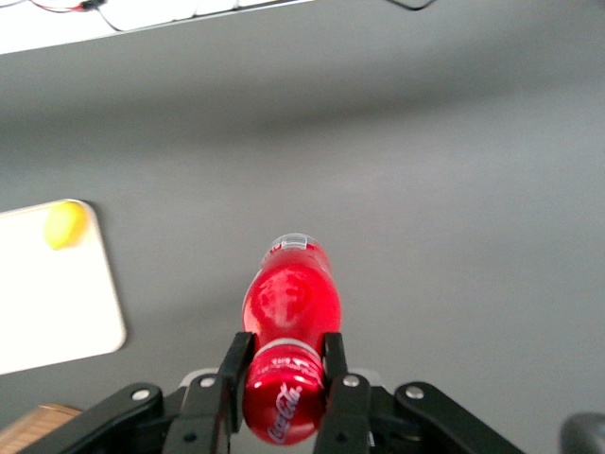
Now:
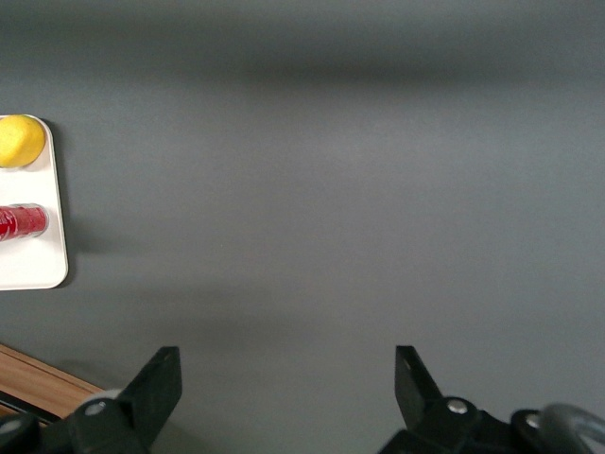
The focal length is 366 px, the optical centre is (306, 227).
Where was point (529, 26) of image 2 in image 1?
[510, 41]
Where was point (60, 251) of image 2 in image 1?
[117, 314]
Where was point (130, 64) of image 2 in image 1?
[153, 138]
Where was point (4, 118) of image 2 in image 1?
[50, 207]
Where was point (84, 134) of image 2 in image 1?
[122, 208]
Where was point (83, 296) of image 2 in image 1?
[142, 353]
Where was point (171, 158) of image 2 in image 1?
[202, 216]
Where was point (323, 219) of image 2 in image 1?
[349, 249]
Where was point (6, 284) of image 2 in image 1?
[72, 352]
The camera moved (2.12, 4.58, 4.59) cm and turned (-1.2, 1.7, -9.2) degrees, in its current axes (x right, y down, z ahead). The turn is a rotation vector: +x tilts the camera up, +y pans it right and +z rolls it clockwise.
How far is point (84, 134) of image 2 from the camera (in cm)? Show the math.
Match in image 1: (122, 208)
Lens distortion: small
With the camera's turn undone = (122, 208) rotated by (1.2, -1.7, 9.2) degrees = (114, 169)
Disparity in y = 169 − 134 = 35 px
Pixels from centre = 169 − 227 = -58 px
Depth = (focal length × move down − pixels from centre × move ahead) / disparity = (366 × 4.58 − (-58) × 4.59) / 35 = (1676.28 − (-266.22)) / 35 = 1942.5 / 35 = 55.5 cm
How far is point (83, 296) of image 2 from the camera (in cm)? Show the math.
Match in image 1: (142, 353)
Lens distortion: small
With the camera's turn undone = (142, 353) rotated by (1.2, -1.7, 9.2) degrees = (112, 317)
Disparity in x = 112 − 83 = 29 px
Pixels from centre = 112 − 306 = -194 px
Depth = (focal length × move right − pixels from centre × move ahead) / disparity = (366 × 2.12 − (-194) × 4.59) / 29 = (775.92 − (-890.46)) / 29 = 1666.38 / 29 = 57.5 cm
